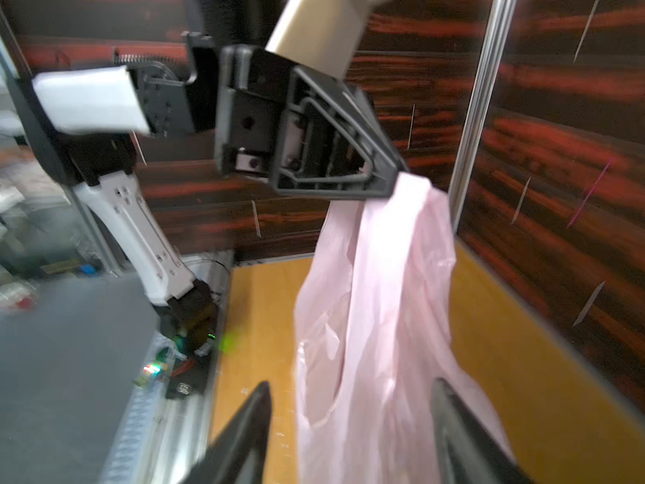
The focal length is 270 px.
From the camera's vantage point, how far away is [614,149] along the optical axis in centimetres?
41.9

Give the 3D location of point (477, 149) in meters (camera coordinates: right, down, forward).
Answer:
(0.468, -0.259, 0.765)

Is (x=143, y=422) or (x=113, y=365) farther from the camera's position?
(x=113, y=365)

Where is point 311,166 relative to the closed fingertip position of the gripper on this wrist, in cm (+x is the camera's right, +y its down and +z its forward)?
(-1.4, -9.0, 6.3)

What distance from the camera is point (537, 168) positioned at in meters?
0.572

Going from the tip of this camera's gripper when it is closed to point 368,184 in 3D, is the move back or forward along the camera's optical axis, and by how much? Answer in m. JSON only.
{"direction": "forward", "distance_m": 0.030}

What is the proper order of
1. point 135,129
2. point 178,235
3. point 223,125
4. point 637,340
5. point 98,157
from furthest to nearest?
point 178,235 > point 637,340 > point 98,157 > point 135,129 > point 223,125

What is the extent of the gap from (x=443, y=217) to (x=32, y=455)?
2.171 ft

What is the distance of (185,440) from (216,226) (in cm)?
49.3

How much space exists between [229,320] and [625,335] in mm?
780

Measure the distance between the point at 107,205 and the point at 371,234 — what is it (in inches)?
16.70

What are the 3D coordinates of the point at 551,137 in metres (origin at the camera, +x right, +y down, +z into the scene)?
(0.493, -0.211, 0.531)

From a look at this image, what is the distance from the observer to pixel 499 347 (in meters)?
0.542

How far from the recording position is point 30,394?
52.7cm

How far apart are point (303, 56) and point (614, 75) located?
0.596 meters

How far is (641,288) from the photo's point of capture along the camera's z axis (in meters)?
0.402

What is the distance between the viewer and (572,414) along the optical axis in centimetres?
43.0

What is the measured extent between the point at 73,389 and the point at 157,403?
6.35 inches

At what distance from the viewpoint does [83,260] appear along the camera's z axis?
2.630 feet

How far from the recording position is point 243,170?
0.169m

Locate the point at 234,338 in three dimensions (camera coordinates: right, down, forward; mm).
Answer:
(-183, 192, 600)

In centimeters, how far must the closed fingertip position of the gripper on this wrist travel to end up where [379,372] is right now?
2.4

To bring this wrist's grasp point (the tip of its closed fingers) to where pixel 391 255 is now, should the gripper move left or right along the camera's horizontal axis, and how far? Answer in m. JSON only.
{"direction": "right", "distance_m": 0.021}

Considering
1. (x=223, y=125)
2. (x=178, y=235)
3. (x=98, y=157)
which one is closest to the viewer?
(x=223, y=125)

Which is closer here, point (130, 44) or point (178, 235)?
point (130, 44)

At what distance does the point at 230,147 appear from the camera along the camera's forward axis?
0.157m

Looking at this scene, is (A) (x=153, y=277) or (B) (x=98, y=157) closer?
(B) (x=98, y=157)
